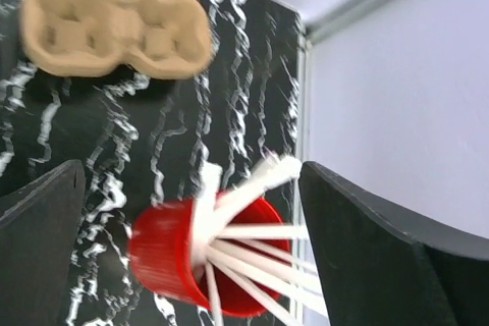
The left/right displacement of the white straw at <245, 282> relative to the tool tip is 47 mm right.
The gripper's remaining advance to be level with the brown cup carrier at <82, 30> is 298 mm.
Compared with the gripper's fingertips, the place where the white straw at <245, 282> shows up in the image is lower.
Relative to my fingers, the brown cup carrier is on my left.
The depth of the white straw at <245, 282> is 359 mm.
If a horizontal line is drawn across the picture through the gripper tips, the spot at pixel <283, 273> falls below it.
